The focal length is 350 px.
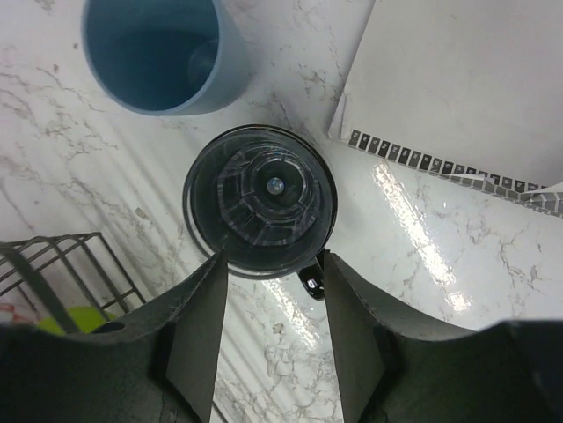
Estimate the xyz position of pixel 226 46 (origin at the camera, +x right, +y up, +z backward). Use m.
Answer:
(-0.027, 0.084, -0.173)

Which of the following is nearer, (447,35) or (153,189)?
(447,35)

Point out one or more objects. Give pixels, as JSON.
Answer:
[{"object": "glass", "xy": [274, 187]}]

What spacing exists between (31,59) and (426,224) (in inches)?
14.26

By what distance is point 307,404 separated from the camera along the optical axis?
0.33 metres

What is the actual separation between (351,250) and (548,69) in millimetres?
187

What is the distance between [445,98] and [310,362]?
0.25 meters

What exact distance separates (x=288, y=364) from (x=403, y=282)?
0.432ft

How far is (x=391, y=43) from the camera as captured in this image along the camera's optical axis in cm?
24.4

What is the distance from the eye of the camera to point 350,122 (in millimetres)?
252

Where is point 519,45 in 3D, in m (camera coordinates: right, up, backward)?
(0.163, 0.113, -0.231)

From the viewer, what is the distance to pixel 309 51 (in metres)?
0.26

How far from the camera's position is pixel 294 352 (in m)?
0.32

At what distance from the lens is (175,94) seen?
0.25 m

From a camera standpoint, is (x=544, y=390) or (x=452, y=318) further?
(x=452, y=318)

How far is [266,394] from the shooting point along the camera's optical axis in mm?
332

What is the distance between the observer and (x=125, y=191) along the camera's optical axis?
30.9 centimetres
